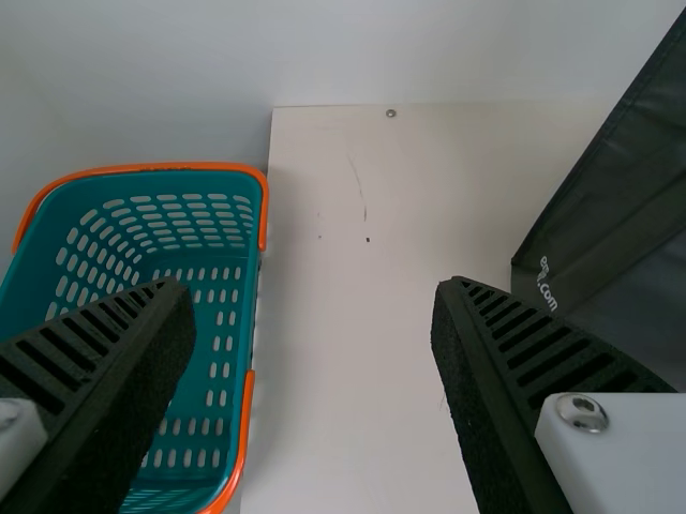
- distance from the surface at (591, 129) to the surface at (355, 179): 33.2 cm
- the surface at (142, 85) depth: 55.9 cm
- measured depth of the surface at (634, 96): 26.0 cm
